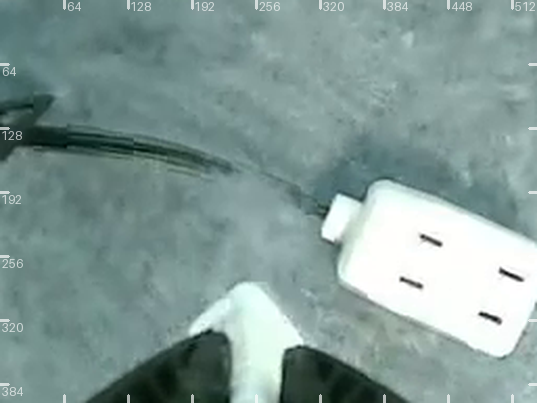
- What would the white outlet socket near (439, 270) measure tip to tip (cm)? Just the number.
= 5.6
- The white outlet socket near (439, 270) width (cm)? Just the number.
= 3.0
